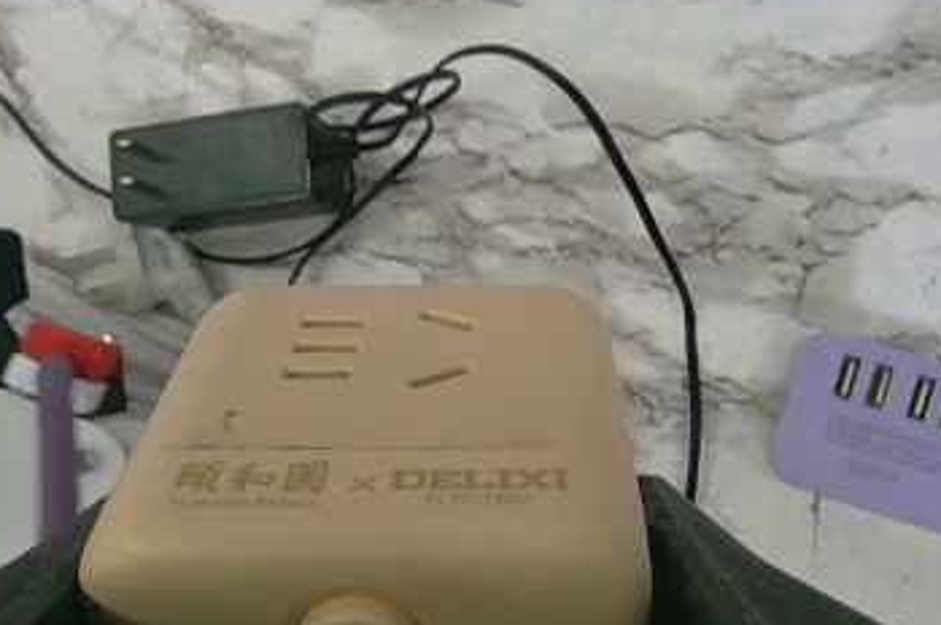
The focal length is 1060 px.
Question: What's the grasp width for the black adapter at pixel <238, 165>? Give it in m. Leave out the unit.
Answer: 0.038

Question: Of the beige cube adapter at pixel <365, 569> and the black adapter at pixel <238, 165>, which sits deeper in the scene?
Answer: black adapter

Question: Could you tell me how long the black adapter at pixel <238, 165> is in the real world? Give it in m. Leave out the unit.
Answer: 0.085

Question: Please compute the straight-line distance between the black adapter at pixel <238, 165> and the beige cube adapter at pixel <365, 569>. Give it in m. Leave out the unit.
Answer: 0.277

